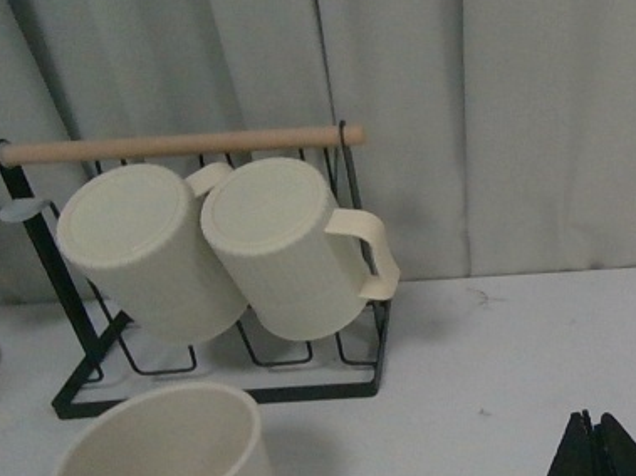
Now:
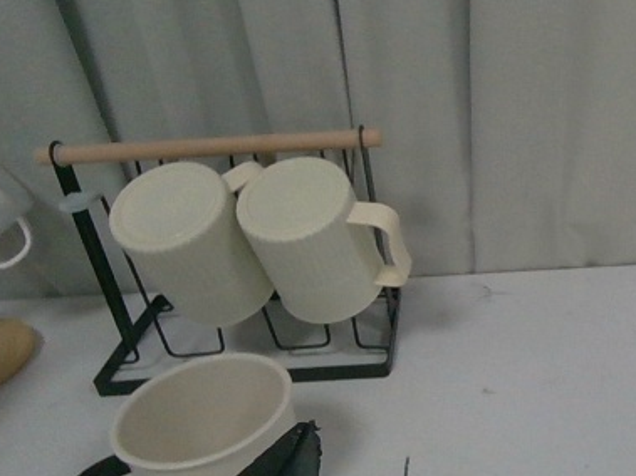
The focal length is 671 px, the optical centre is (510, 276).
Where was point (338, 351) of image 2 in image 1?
[321, 366]
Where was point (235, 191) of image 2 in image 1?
[200, 198]
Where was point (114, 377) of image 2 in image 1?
[76, 398]
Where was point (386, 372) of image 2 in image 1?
[374, 391]
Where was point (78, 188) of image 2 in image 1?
[28, 192]
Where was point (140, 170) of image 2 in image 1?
[99, 170]
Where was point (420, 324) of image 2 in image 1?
[410, 335]
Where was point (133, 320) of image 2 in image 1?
[98, 334]
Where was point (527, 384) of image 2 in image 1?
[528, 405]
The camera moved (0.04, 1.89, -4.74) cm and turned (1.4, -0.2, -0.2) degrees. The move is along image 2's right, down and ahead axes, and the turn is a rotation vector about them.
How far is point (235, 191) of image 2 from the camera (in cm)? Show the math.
Same point in image 1: (200, 198)
Lens distortion: small
With the camera's turn undone = (200, 198) rotated by (-1.4, 0.2, 0.2) degrees = (204, 214)
Shift in x = 204 - 235 = -31 px
Pixels from centre = 204 - 510 = -306 px
Depth = (focal length * move right - pixels from centre * move ahead) / shift = (671 * 0.04 - (-306) * (-4.74)) / (-31) = (26.84 - 1450.44) / (-31) = -1423.6 / (-31) = 45.9 cm
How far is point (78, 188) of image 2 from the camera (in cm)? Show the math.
Same point in image 1: (28, 192)
Lens distortion: too large to triangulate
Estimated depth: about 49.6 cm
